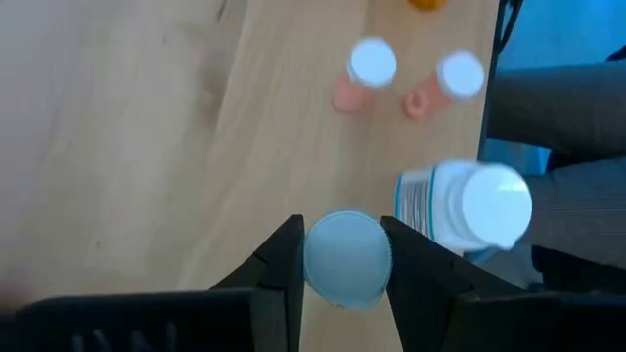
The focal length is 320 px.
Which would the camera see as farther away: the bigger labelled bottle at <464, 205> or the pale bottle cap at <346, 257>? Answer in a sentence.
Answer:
Between the pale bottle cap at <346, 257> and the bigger labelled bottle at <464, 205>, the one that lies farther from the camera is the bigger labelled bottle.
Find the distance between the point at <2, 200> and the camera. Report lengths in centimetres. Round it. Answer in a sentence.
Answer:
Measured from the camera, the point at <2, 200> is 23 cm away.
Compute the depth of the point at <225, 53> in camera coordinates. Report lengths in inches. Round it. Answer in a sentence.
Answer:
The range from the camera to the point at <225, 53> is 11 in.
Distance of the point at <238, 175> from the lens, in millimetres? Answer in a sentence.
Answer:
Seen from the camera, the point at <238, 175> lies at a depth of 216 mm.
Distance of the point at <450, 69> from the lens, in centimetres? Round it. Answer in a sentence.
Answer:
The range from the camera to the point at <450, 69> is 18 cm.
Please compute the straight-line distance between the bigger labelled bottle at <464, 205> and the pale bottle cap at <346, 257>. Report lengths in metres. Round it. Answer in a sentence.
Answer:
The distance of the bigger labelled bottle at <464, 205> from the pale bottle cap at <346, 257> is about 0.09 m.
